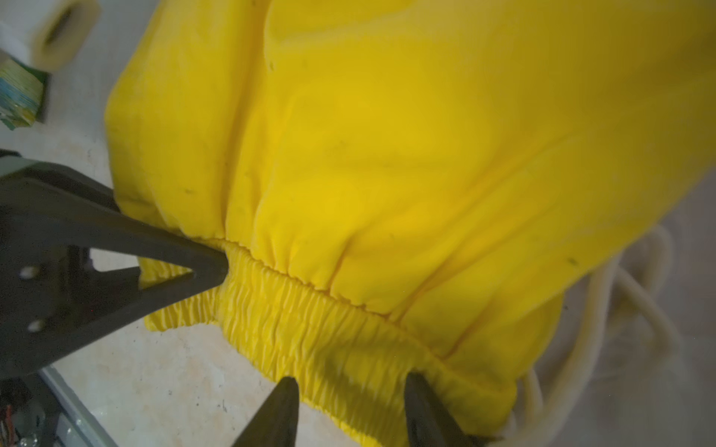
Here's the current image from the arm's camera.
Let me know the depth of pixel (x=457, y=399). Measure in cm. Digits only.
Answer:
8.6
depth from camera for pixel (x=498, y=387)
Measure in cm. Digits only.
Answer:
8.7
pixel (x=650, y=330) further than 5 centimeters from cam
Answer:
yes
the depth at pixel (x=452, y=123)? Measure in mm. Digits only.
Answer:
89
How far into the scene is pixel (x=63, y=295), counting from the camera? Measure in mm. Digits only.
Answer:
103
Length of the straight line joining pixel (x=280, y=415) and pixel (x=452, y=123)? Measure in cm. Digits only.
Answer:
10.3
